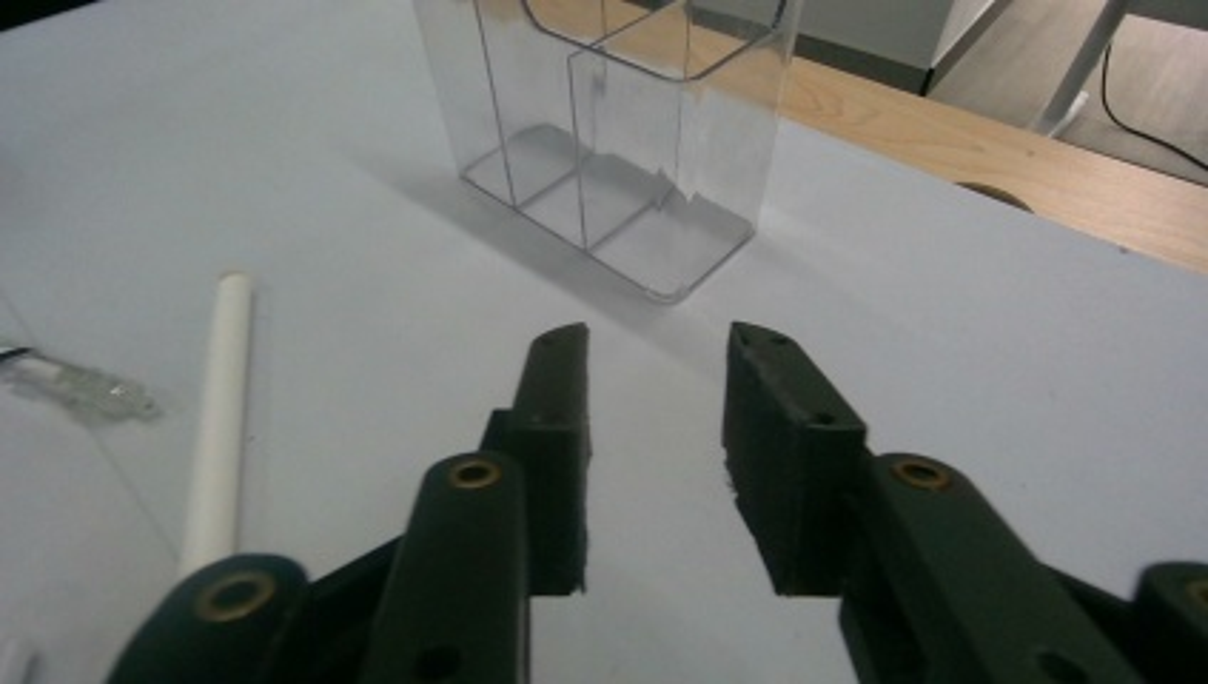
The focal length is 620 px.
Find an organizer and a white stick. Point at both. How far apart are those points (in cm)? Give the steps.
Organizer: pixel (613, 129), depth ≈ 18.8 cm
White stick: pixel (223, 414), depth ≈ 19.0 cm
Difference in the image plane ≈ 14.9 cm
Depth difference = 19.0 - 18.8 = 0.2 cm
Distance = √(difference in the image plane² + depth difference²) = √(14.9² + 0.2²) = 14.9 cm
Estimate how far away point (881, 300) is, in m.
0.224
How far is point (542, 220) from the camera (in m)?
0.254
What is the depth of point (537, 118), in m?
0.212
